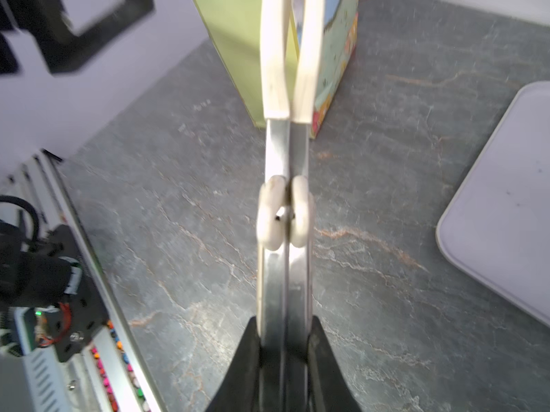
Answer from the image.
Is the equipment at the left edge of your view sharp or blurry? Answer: Blurry
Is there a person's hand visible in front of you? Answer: No
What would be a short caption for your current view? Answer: Robot gripper above a grey marbled surface
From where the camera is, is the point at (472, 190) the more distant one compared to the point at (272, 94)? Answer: yep
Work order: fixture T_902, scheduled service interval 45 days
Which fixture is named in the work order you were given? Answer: T_902
